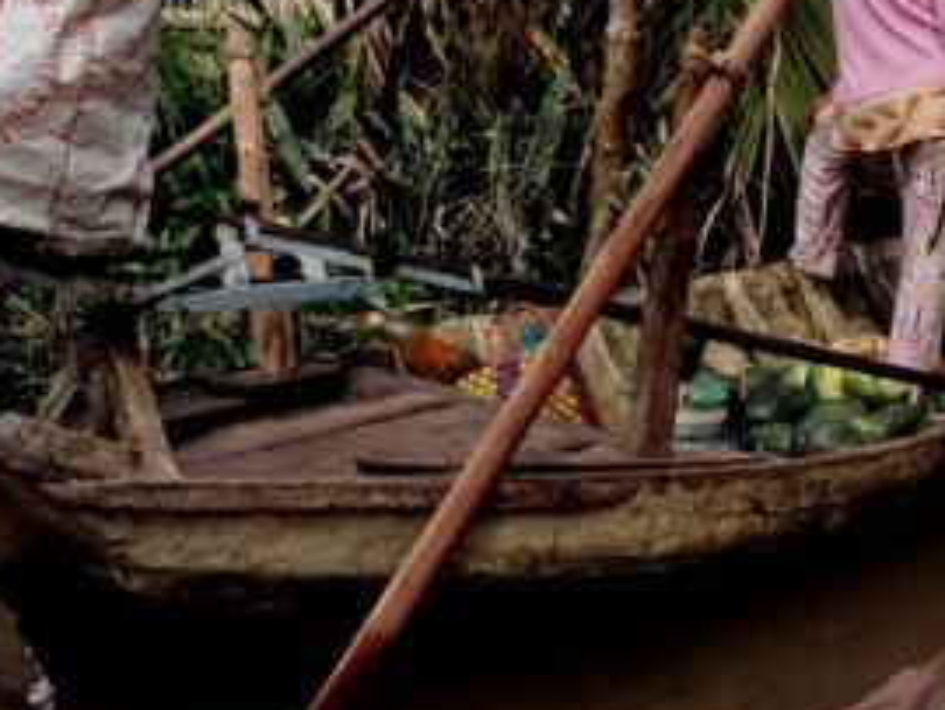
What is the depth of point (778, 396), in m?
4.016
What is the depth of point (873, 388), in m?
4.246
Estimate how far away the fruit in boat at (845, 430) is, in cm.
379.0
